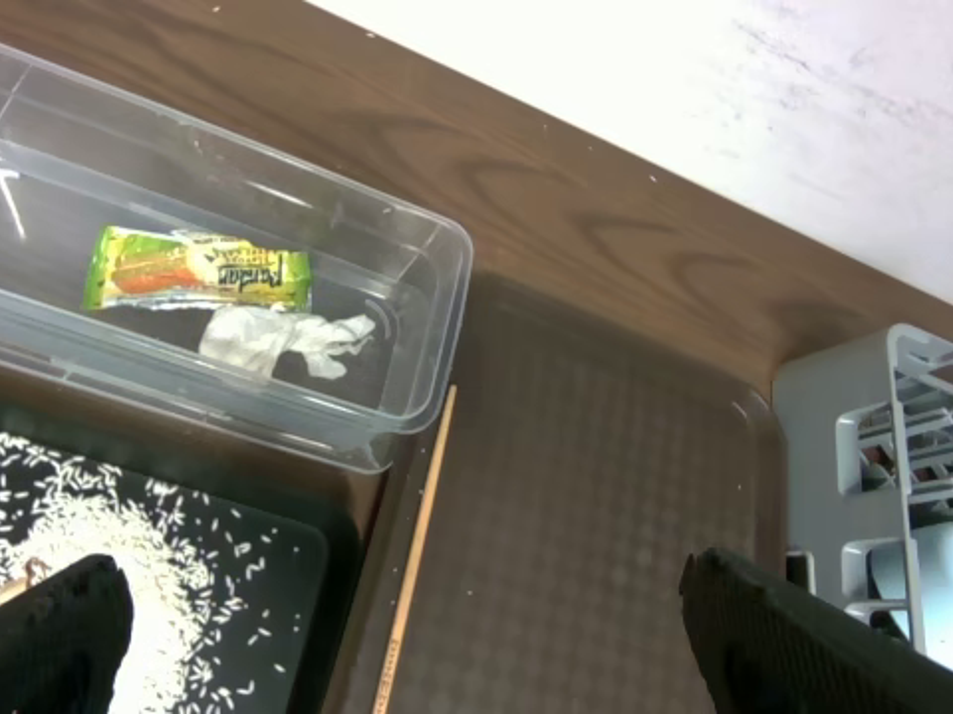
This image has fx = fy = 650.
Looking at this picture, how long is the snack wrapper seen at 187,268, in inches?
Probably 5.3 in.

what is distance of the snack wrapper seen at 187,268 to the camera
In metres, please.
It's roughly 0.409 m from the lens.

